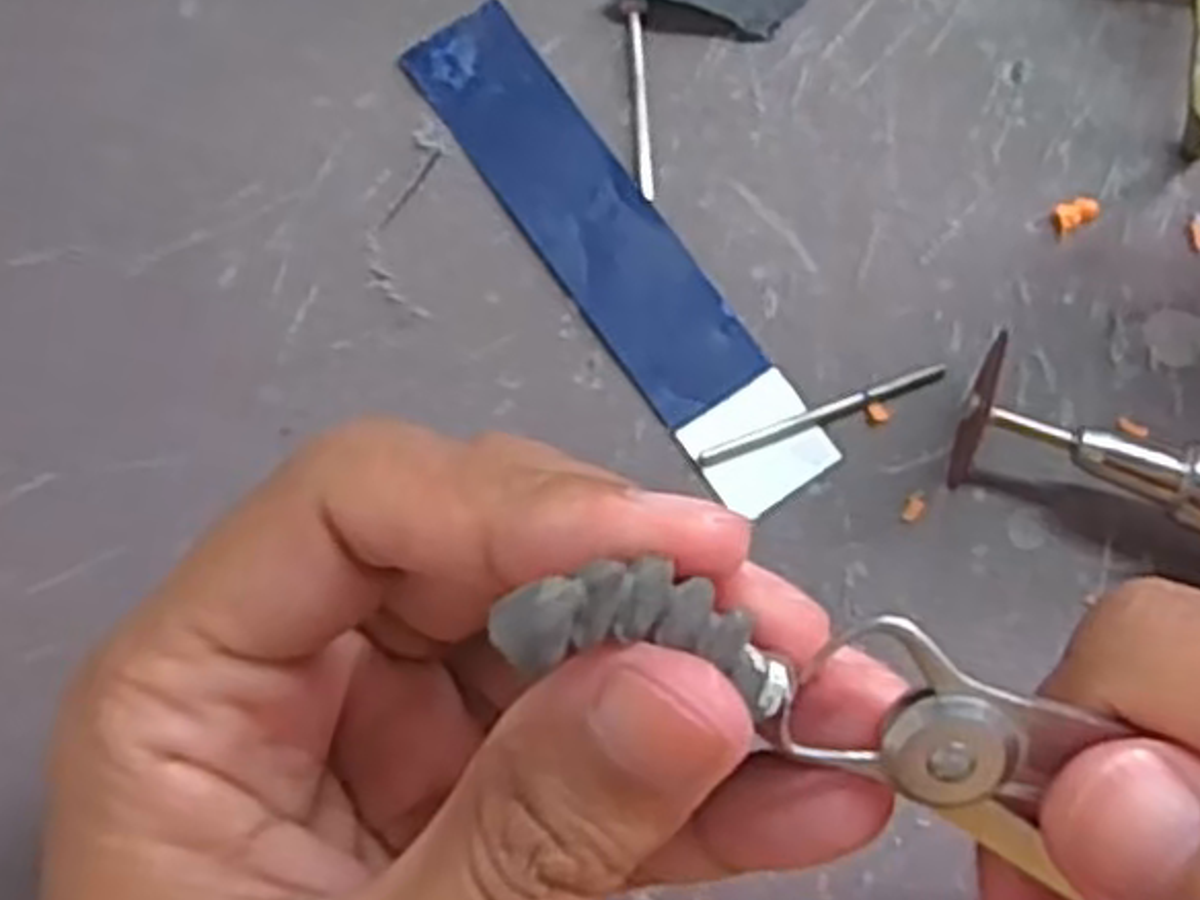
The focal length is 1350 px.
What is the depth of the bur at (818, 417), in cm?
22.4
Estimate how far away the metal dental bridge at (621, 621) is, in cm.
12.6
